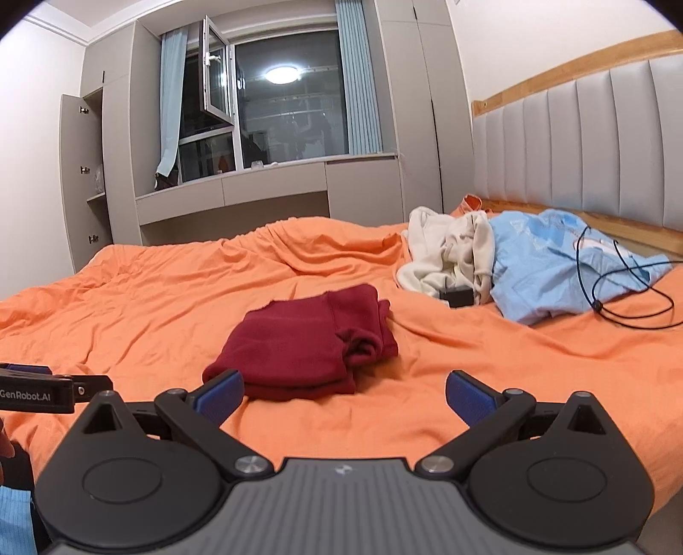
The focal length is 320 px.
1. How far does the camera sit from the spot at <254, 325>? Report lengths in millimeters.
487 millimeters
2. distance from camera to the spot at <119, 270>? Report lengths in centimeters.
123.3 centimeters
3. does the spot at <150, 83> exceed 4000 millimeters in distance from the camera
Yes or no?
No
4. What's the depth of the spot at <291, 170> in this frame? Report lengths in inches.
72.8 inches
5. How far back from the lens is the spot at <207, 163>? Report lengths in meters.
2.436 meters
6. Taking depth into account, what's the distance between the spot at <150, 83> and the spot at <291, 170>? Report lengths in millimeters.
1574 millimeters
